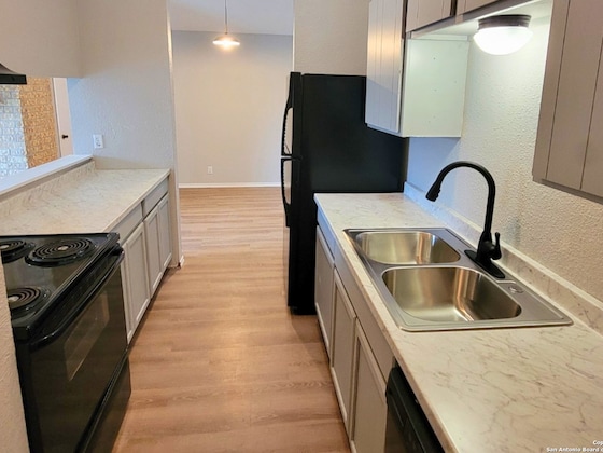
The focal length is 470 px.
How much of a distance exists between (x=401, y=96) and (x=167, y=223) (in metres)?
2.42

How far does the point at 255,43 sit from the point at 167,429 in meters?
6.30

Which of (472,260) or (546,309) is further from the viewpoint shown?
(472,260)

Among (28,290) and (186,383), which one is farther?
(186,383)

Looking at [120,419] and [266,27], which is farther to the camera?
[266,27]

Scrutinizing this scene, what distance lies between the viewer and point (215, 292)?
12.1ft

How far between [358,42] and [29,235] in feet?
8.36

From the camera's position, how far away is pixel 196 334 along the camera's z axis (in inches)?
120

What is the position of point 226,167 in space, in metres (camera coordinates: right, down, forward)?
(-1.23, -0.96, 7.65)

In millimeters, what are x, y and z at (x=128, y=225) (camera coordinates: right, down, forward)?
(-1024, -3, 2747)

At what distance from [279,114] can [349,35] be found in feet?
13.6

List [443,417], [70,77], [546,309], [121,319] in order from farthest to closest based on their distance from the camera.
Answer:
[70,77] → [121,319] → [546,309] → [443,417]

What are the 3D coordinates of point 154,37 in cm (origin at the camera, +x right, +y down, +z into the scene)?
(-117, -150, 368)

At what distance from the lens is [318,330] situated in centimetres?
312

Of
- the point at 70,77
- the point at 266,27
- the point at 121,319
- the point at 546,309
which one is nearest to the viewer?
the point at 546,309

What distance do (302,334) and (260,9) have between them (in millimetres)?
4095

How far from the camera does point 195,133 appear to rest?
7446 millimetres

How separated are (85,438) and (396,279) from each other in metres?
1.29

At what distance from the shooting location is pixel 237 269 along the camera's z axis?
13.8 feet

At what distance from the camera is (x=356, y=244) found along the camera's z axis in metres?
2.06

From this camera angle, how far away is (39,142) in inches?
205

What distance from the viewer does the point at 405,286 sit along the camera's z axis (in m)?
1.84

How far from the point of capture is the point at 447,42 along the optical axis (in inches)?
83.8
